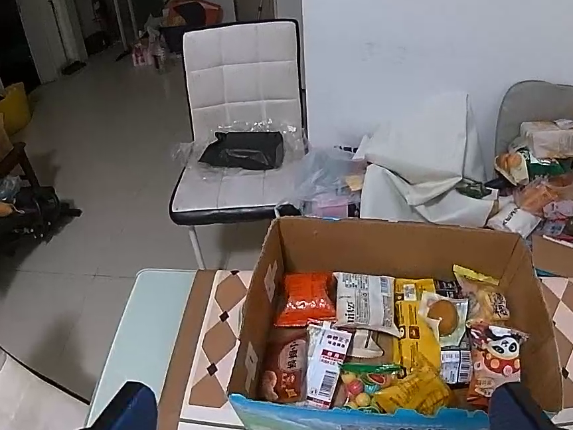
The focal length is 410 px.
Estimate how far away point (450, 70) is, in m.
1.01
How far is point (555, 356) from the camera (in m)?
0.36
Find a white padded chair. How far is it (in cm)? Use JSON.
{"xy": [242, 93], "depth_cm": 125.6}
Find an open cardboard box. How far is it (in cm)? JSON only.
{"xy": [385, 242], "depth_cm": 51.7}
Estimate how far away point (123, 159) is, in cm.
207.0
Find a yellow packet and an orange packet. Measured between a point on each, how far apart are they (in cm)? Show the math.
Yellow packet: at (415, 329), depth ≈ 47.2 cm
Orange packet: at (309, 302), depth ≈ 49.5 cm
Gap in the image plane ≈ 13.0 cm
Depth gap = 49.5 - 47.2 = 2.3 cm
Total distance = √(gap in the image plane² + depth gap²) = √(13.0² + 2.3²) = 13.2 cm
